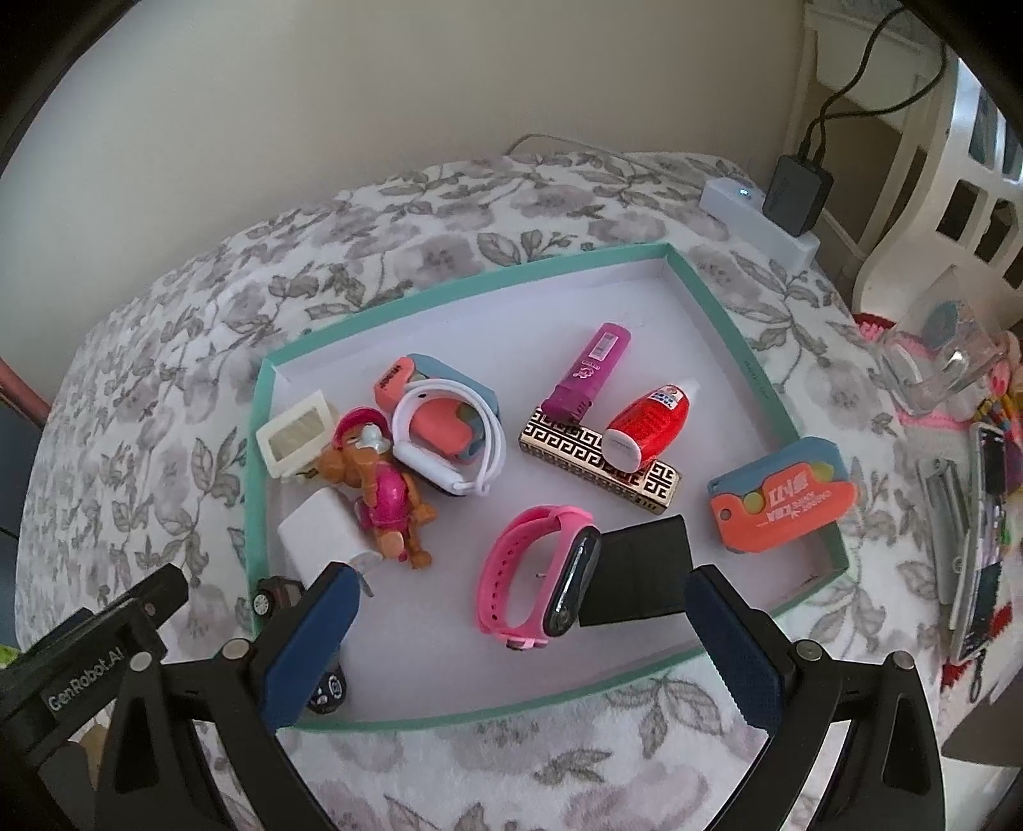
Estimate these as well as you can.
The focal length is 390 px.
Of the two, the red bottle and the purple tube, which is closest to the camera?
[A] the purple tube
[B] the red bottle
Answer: [B] the red bottle
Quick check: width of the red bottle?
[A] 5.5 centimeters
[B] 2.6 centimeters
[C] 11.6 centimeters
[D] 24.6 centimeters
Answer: [B] 2.6 centimeters
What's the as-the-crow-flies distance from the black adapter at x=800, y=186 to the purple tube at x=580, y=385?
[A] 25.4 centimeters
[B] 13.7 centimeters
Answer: [A] 25.4 centimeters
